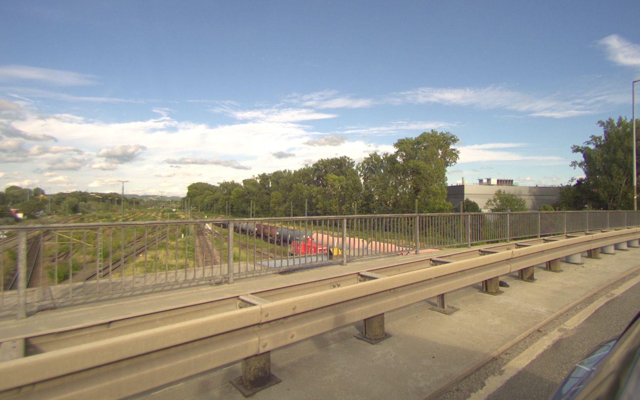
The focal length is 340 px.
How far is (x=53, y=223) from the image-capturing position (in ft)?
12.5

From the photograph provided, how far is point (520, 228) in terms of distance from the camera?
1194cm

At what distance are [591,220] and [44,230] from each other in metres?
19.7

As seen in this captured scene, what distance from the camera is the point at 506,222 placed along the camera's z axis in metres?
11.3

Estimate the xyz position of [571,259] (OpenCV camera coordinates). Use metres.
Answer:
(5.58, 1.27, 7.63)

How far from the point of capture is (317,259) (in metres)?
54.7

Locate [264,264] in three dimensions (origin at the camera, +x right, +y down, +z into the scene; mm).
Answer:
(-9088, 10139, 55140)

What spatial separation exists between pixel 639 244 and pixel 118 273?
179 ft

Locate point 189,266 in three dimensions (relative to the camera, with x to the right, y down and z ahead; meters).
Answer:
(-19.36, 9.48, 50.08)

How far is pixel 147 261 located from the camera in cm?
5066

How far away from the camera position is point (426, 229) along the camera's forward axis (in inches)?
340

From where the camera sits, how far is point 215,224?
516cm

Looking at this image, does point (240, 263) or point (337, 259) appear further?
point (337, 259)

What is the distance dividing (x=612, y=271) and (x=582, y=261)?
66 cm

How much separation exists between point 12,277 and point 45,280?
20.3 feet

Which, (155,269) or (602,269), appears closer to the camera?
(602,269)

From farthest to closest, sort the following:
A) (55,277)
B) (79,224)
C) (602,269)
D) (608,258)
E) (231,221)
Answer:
(55,277)
(608,258)
(602,269)
(231,221)
(79,224)

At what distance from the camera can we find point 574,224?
14.8 meters

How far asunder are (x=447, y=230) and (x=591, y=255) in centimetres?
330

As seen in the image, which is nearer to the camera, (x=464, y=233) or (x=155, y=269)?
(x=464, y=233)

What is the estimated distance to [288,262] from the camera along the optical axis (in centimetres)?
5827

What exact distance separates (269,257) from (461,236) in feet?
187

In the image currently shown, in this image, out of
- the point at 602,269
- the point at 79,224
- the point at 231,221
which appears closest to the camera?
the point at 79,224
